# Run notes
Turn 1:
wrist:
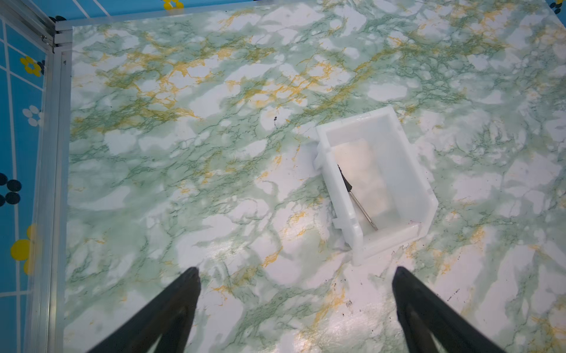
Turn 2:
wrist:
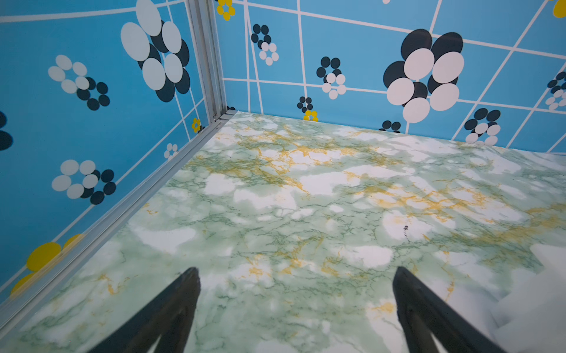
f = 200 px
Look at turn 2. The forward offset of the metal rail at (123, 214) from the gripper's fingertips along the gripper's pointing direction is 141 mm.
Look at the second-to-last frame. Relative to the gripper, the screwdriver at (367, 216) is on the right.
